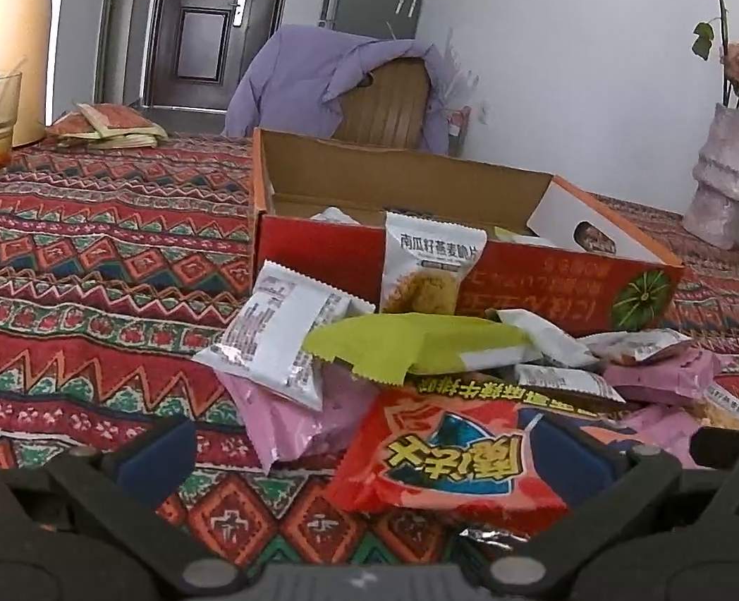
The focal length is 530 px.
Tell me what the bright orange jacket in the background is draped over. The jacket is light purple, not orange, and it is draped over what looks like a brown chair back.
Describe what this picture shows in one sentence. A pile of colourful wrapped snack packets lies in front of an open cardboard box on a patterned cloth, with a gripper in the foreground and a room behind.
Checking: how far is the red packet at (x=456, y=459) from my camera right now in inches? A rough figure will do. 8 inches.
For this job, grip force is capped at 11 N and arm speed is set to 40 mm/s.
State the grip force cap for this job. The grip force is capped at 11 N.
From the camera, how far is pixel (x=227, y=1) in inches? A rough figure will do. 158 inches.
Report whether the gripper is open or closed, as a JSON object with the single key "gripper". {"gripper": "open"}
